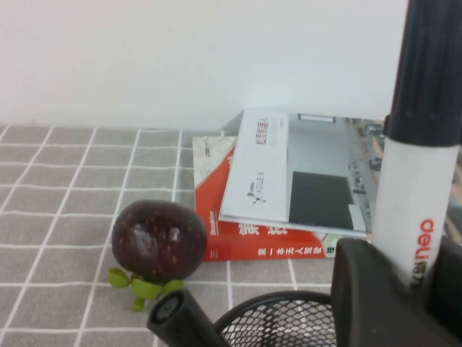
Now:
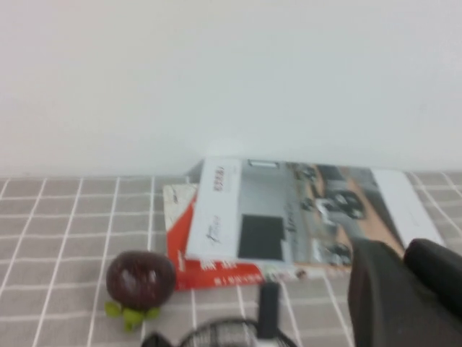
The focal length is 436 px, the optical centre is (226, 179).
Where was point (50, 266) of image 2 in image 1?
[45, 222]
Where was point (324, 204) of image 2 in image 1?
hidden
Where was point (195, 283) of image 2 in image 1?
[232, 253]
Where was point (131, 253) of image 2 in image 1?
[147, 202]
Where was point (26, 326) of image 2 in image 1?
[3, 294]
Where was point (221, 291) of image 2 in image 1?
[266, 265]
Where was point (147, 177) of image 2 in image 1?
[174, 130]
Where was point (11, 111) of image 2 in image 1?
[11, 34]
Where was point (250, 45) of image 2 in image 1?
out of view
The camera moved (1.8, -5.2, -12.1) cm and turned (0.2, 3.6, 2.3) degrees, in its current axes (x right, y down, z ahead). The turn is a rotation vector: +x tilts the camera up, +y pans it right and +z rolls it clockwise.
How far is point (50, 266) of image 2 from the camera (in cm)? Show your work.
Match in image 1: (45, 222)
Lens distortion: small
Without the rotation = (45, 222) rotated by (-0.2, -3.6, -2.3) degrees = (14, 233)
Parallax in x = 14 − 50 = -36 px
Pixels from centre = 14 − 226 = -212 px
Depth = (focal length × move right − pixels from centre × move ahead) / parallax = (436 × 1.8 − (-212) × (-12.1)) / (-36) = (784.8 − 2565.2) / (-36) = -1780.4 / (-36) = 49.5 cm
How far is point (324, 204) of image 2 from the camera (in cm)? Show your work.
Match in image 1: hidden, so can't triangulate
Depth by eye ≈ 56.7 cm
